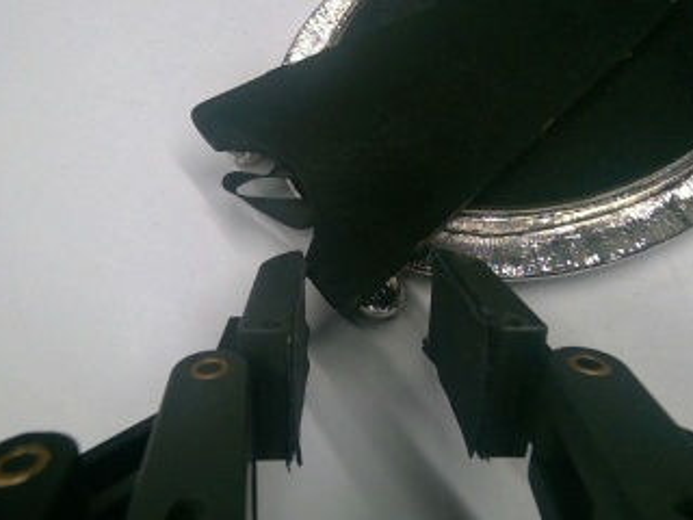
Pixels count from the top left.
Operator: Is pixel column 351, row 100 at less than 16cm from the camera?
Robot: yes
Operator: How far away does the small shiny metal knob located at column 382, row 300 sit from the point where this was shot? Answer in a sentence.
Robot: From the lens, the small shiny metal knob located at column 382, row 300 is about 9.7cm away.
Operator: is pixel column 512, row 232 closer than 20cm to the camera
Robot: yes
Operator: How distant is pixel column 178, row 258 from the small shiny metal knob located at column 382, row 300? Answer in a sentence.
Robot: The Euclidean distance from the small shiny metal knob located at column 382, row 300 to pixel column 178, row 258 measures 5.8cm.
Operator: Checking: how far is pixel column 438, row 215 from my camera right now? Answer in a sentence.
Robot: The range from the camera to pixel column 438, row 215 is 9.9cm.
Operator: camera to pixel column 600, row 187 distance pls
Answer in a sentence.
Robot: The estimated depth of pixel column 600, row 187 from the camera is 11.0cm.
Operator: Please tell me the depth of pixel column 529, row 161 as seen from the camera. Answer in a sentence.
Robot: The camera is separated from pixel column 529, row 161 by 10.4cm.
Operator: What's the depth to pixel column 178, row 258? Answer in a sentence.
Robot: The depth of pixel column 178, row 258 is 12.2cm.
